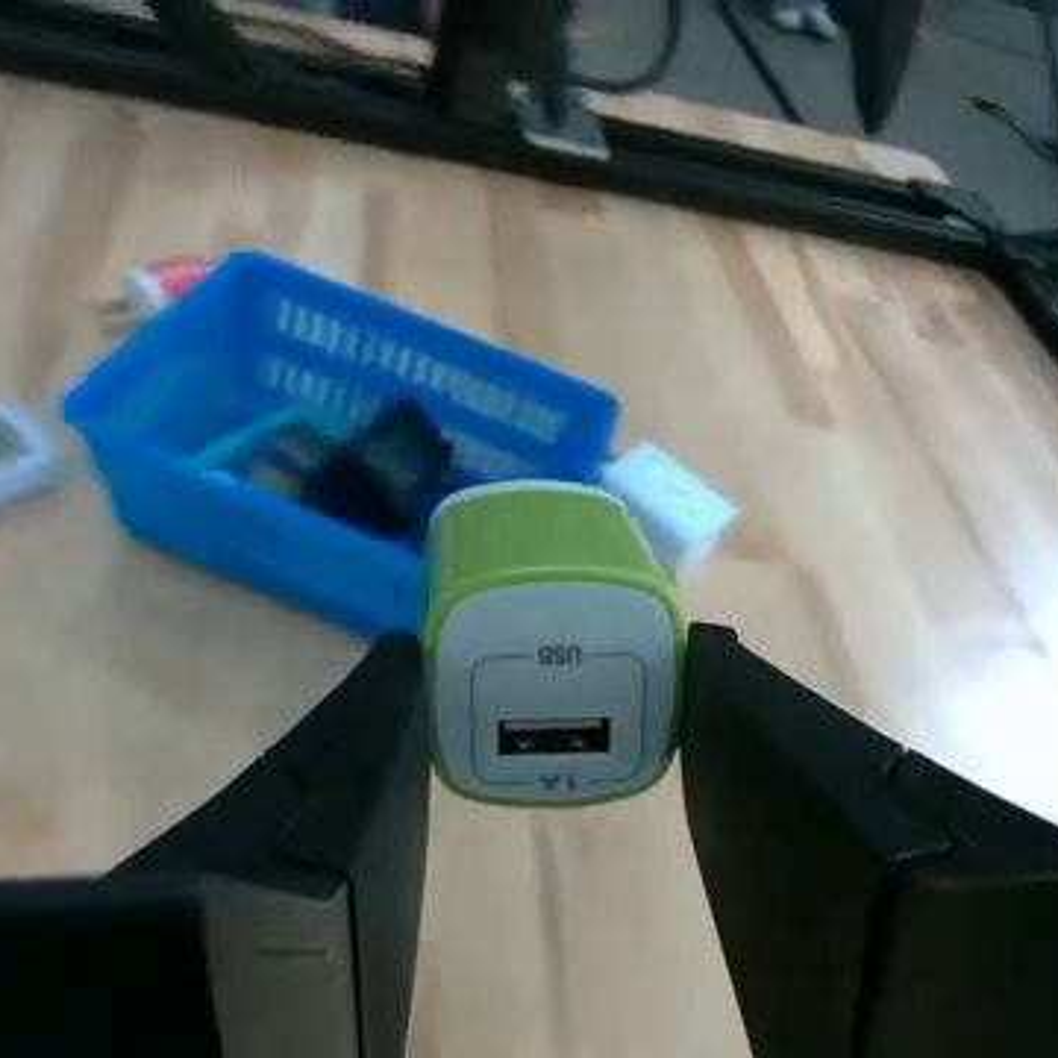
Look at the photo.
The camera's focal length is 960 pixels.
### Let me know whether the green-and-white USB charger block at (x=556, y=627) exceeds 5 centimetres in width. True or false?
false

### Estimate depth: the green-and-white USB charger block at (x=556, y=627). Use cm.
10.1

